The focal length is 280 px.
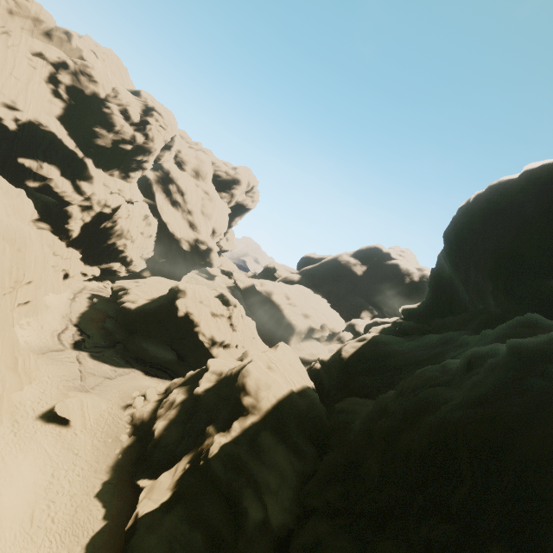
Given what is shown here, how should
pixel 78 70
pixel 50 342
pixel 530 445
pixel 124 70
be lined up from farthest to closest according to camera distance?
pixel 124 70, pixel 78 70, pixel 50 342, pixel 530 445

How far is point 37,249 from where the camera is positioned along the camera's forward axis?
3350 centimetres

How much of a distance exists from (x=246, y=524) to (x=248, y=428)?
20.5 feet

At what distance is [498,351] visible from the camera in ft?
47.3

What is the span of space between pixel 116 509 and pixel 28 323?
25.5m

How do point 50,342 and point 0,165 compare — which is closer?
point 50,342

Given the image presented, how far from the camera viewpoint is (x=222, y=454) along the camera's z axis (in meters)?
19.9

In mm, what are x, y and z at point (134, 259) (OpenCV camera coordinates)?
(-30860, -3658, 60031)

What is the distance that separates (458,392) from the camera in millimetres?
13062

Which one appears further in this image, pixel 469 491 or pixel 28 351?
pixel 28 351

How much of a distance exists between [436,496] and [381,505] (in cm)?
471

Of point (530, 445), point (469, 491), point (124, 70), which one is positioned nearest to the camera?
point (530, 445)

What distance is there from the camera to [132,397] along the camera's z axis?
29.7m

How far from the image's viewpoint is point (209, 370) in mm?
30391

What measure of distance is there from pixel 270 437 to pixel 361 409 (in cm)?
844

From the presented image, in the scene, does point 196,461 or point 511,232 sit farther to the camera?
point 511,232

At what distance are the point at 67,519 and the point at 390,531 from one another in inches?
775

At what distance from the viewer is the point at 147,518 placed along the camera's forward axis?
54.1 feet

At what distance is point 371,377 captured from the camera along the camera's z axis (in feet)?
99.0

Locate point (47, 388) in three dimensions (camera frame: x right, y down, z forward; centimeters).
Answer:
(-2170, 1062, 2625)

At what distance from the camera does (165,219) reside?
235ft

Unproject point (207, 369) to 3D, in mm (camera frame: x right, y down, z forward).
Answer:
(-7713, 10430, 31047)

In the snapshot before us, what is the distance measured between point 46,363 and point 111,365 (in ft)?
21.3
